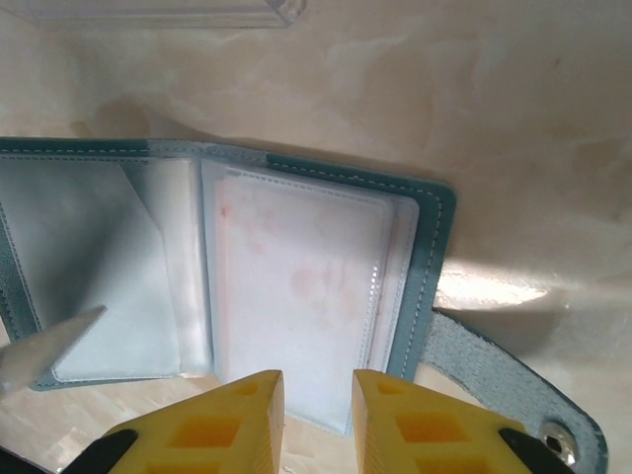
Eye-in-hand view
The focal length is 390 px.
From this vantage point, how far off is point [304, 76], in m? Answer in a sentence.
The camera sees point [304, 76] at a depth of 0.109 meters.
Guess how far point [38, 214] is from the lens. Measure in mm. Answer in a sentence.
The distance between the lens and point [38, 214] is 126 millimeters.
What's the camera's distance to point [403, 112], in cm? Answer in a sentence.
The depth of point [403, 112] is 10.3 centimeters.
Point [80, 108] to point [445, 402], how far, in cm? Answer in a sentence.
The vector from point [80, 108] to point [445, 402] has a length of 15.7 centimeters.
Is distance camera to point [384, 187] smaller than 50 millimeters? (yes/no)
no
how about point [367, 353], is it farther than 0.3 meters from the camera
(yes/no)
no
